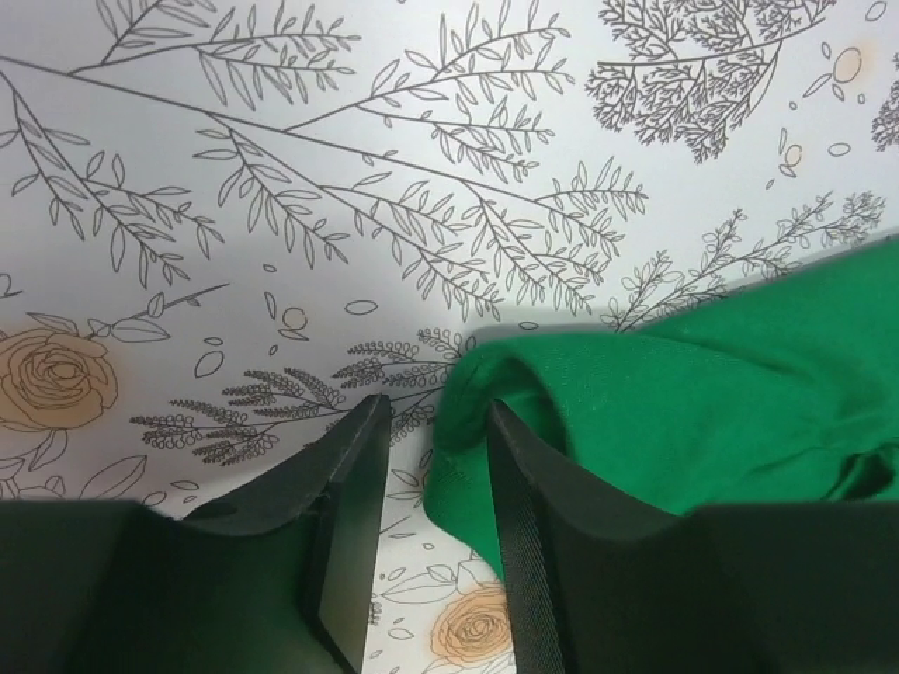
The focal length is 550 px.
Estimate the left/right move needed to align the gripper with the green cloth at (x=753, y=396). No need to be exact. right by 10 centimetres
